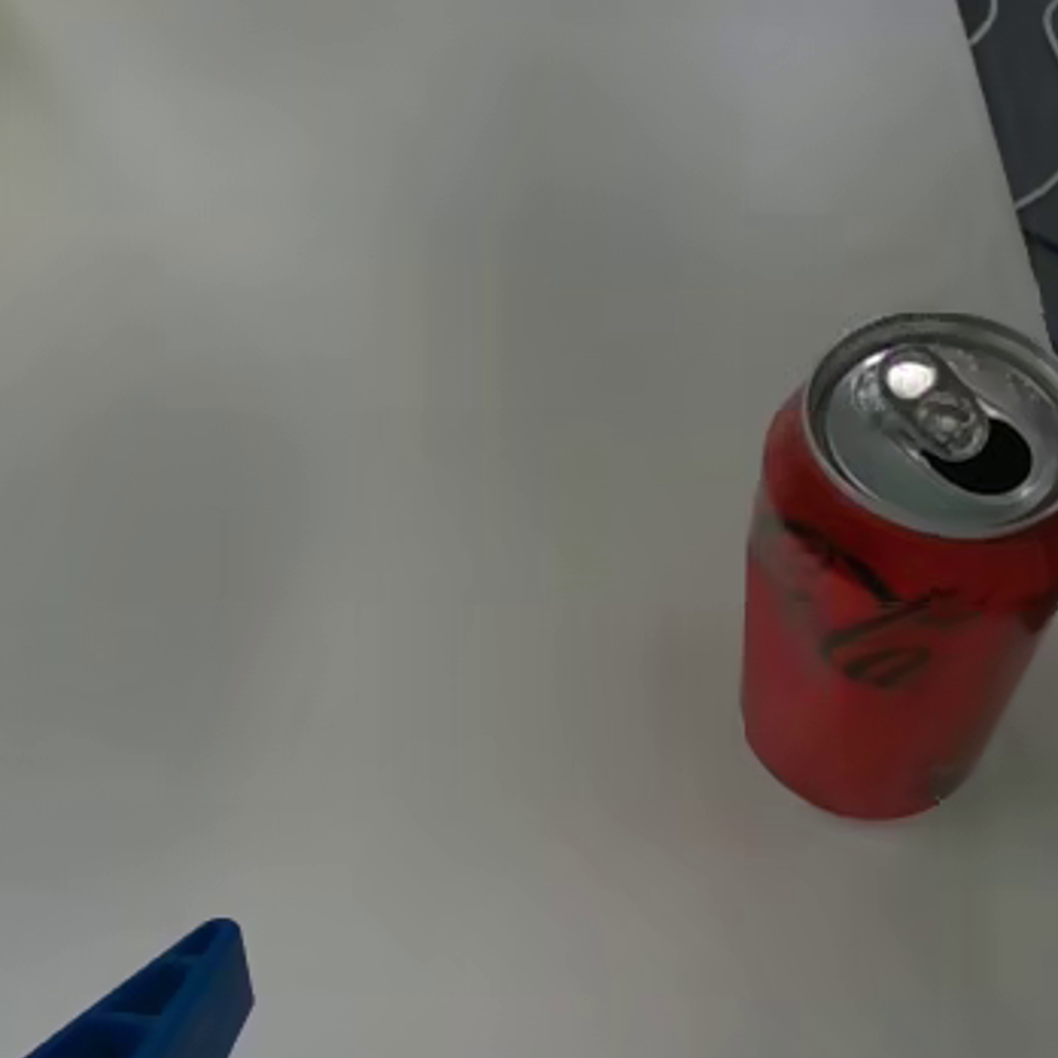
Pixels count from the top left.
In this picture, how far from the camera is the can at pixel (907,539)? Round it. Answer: 21 centimetres.
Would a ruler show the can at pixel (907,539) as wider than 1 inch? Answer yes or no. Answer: Yes.
